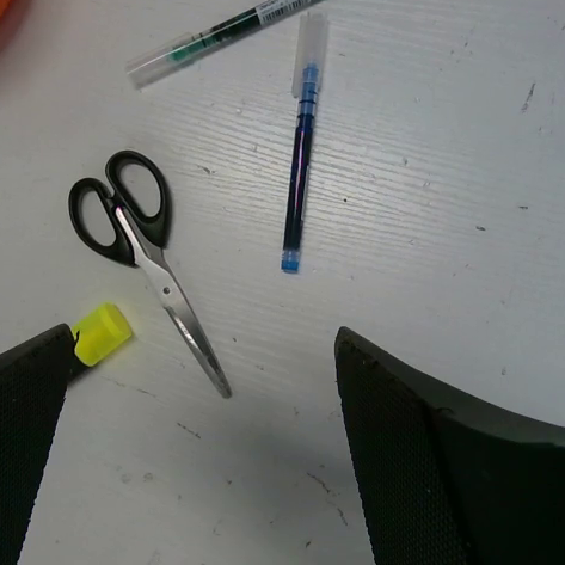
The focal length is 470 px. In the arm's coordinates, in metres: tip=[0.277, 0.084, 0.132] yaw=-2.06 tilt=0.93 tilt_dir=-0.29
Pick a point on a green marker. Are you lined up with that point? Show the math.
Green marker: at (189, 48)
Going straight down, the gripper lands at: (265, 319)
Offset right in the image: about -0.043 m
Offset up in the image: about 0.157 m
Image right, in the arm's axes = (cos(yaw), sin(yaw)) = (cos(-2.06), sin(-2.06)) = (-0.470, -0.883)
Image up, in the arm's axes = (-sin(yaw), cos(yaw)) = (0.883, -0.470)
Move = offset right * image right + offset up * image up = -0.043 * (-0.470, -0.883) + 0.157 * (0.883, -0.470) = (0.159, -0.036) m
New position = tip + move = (0.277, 0.084) + (0.159, -0.036) = (0.436, 0.048) m
Length of the move = sqrt(0.159^2 + (-0.036)^2) = 0.163 m
Lined up (within 0.02 m)? 0.163 >= 0.02, so no
